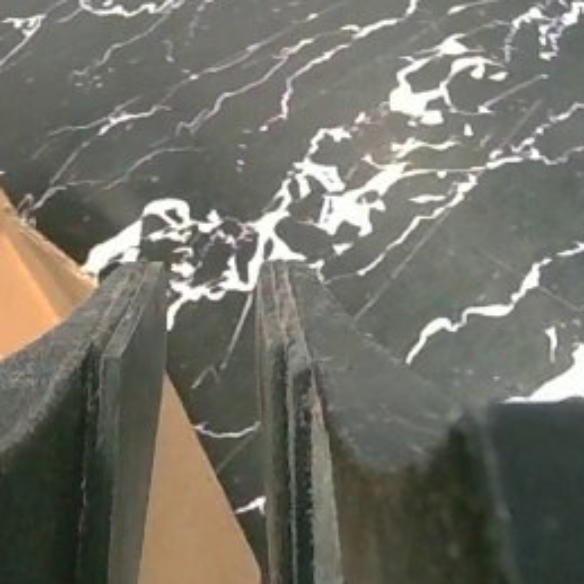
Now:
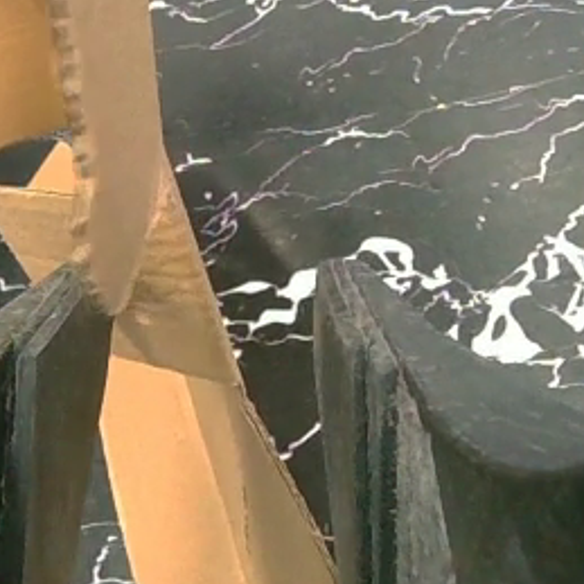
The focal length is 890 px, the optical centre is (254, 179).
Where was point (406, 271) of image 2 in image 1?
[185, 223]
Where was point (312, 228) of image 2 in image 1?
[101, 208]
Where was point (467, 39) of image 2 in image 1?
[207, 15]
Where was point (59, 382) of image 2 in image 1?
on the gripper
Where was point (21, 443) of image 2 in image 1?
on the gripper
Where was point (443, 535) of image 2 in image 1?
on the gripper
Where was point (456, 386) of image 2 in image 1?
on the gripper
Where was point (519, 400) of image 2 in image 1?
on the gripper
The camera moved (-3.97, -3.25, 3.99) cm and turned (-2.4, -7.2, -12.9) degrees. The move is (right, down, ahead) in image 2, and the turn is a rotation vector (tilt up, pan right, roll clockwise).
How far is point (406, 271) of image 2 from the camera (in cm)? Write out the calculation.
Same point in image 1: (185, 223)
Lens distortion: small
With the camera's turn undone = (185, 223) rotated by (2.4, 7.2, 12.9) degrees = (292, 182)
Shift in x = 292 - 406 = -114 px
Pixels from centre = 292 - 254 = 38 px
Depth = (focal length * move right - pixels from centre * move ahead) / shift = (890 * (-3.97) - 38 * 3.99) / (-114) = (-3533.3 - 151.62) / (-114) = -3684.92 / (-114) = 32.3 cm
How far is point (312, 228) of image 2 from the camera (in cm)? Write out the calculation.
Same point in image 1: (101, 208)
Lens distortion: small
With the camera's turn undone = (101, 208) rotated by (2.4, 7.2, 12.9) degrees = (215, 149)
Shift in x = 215 - 312 = -97 px
Pixels from centre = 215 - 254 = -39 px
Depth = (focal length * move right - pixels from centre * move ahead) / shift = (890 * (-3.97) - (-39) * 3.99) / (-97) = (-3533.3 - (-155.61)) / (-97) = -3377.69 / (-97) = 34.8 cm
